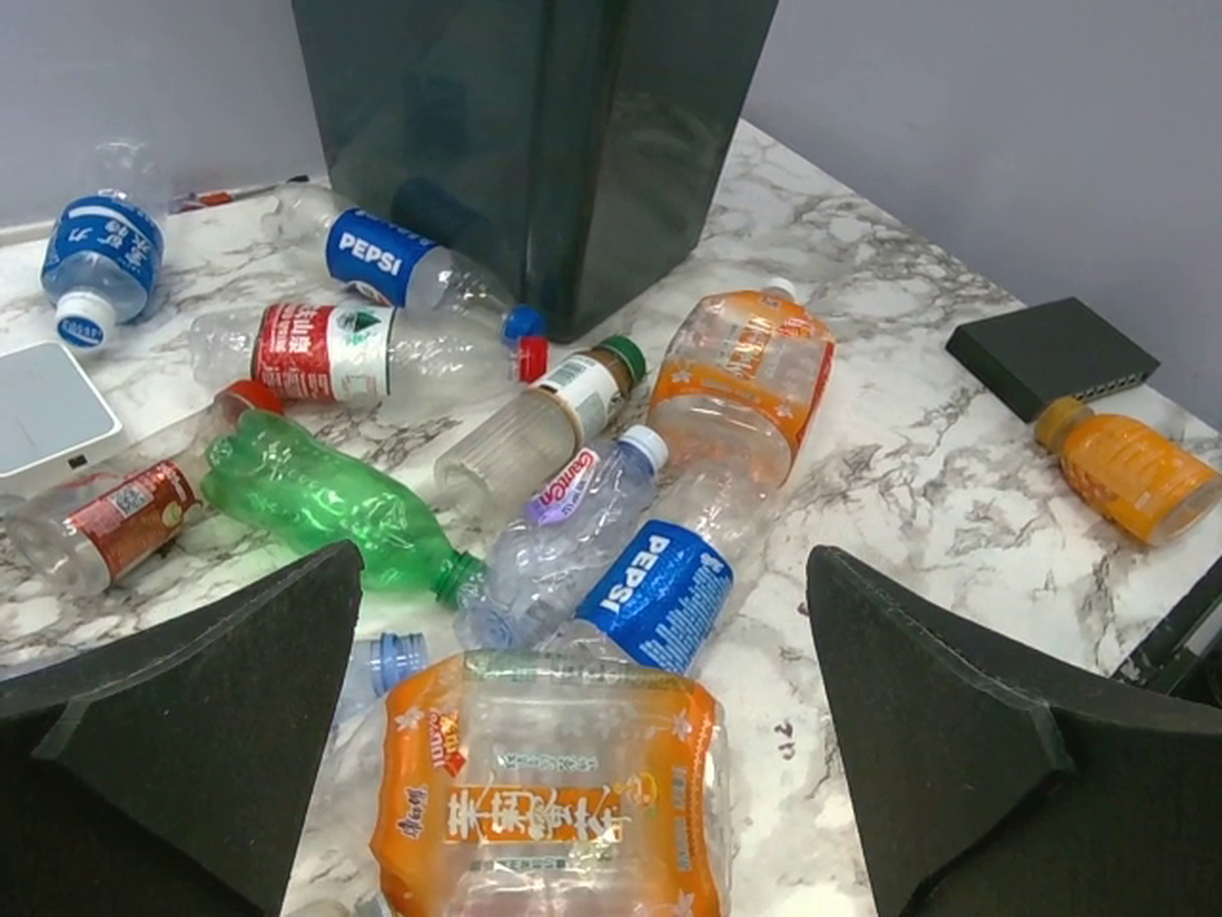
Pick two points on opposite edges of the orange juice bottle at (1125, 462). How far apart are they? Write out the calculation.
Real size ~ 6.6 cm
Endpoints: (1096, 509), (1148, 429)
Size in the image = sqrt((1148 - 1096)**2 + (509 - 429)**2) = 95 px
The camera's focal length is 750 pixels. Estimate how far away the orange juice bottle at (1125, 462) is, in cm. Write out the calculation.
Depth = focal length * real size / size in the image = 750 * 6.6 / 95 = 52.1 cm
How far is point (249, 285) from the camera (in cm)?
57.5
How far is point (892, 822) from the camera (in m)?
0.105
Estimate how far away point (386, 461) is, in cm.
48.0
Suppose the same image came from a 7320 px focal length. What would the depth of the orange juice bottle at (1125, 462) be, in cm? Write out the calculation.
Depth = focal length * real size / size in the image = 7320 * 6.6 / 95 = 508.5 cm
